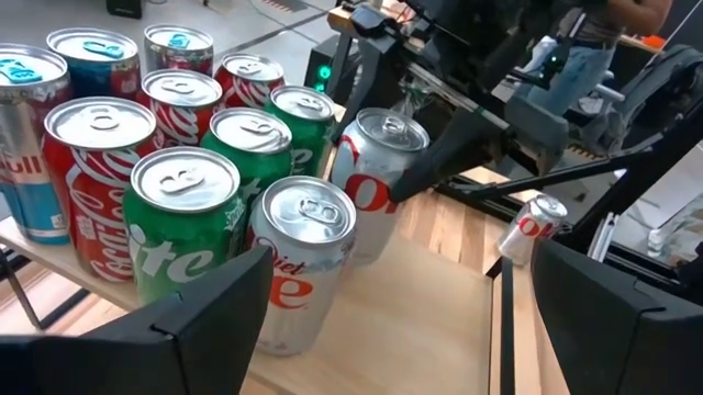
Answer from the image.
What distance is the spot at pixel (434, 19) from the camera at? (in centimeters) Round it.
23 centimeters

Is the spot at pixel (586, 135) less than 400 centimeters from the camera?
yes

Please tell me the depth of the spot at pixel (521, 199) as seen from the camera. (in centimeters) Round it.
78 centimeters

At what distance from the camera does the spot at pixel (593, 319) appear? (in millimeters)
80 millimeters

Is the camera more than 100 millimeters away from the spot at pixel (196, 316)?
no

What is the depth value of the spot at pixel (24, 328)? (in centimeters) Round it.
35 centimeters

